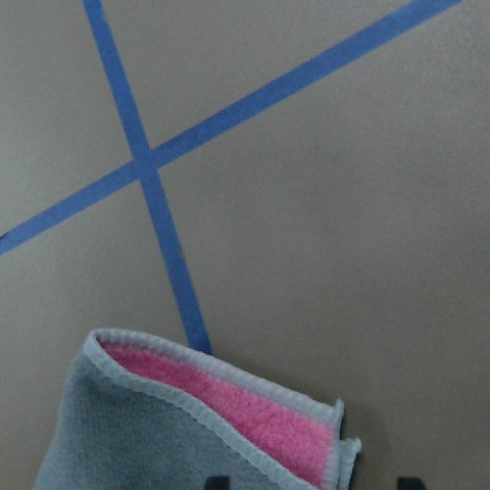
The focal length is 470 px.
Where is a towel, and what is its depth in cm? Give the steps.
Location: (160, 415)
Edge pixels: (60, 409), (342, 409)
Apparent size = 342 - 60 = 282 px
Physical size ≈ 11.4 cm
Depth = focal length · physical size / apparent size = 470 · 11.4 / 282 = 19.0 cm
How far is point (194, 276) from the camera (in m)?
0.204
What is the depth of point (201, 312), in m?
0.201
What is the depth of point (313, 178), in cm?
19.0
